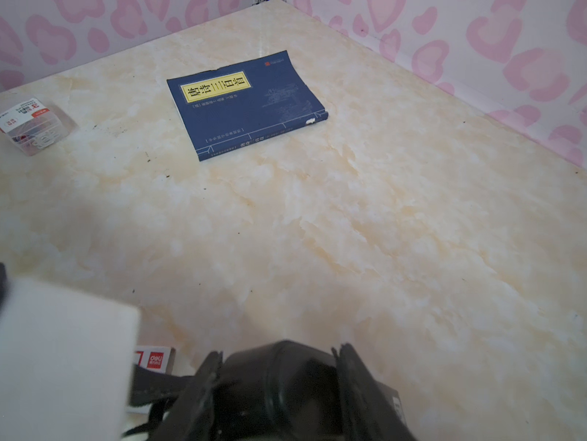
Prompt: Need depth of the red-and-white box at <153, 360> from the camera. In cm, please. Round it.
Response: Its depth is about 17 centimeters.

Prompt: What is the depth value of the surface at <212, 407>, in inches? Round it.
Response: It's roughly 3 inches from the lens.

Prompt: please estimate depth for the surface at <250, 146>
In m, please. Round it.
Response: I'd estimate 0.31 meters.

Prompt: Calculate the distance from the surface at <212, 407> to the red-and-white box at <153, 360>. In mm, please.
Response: Roughly 132 millimeters.

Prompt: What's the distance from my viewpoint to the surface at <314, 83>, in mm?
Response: Depth: 390 millimeters.

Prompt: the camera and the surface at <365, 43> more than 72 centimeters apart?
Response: no

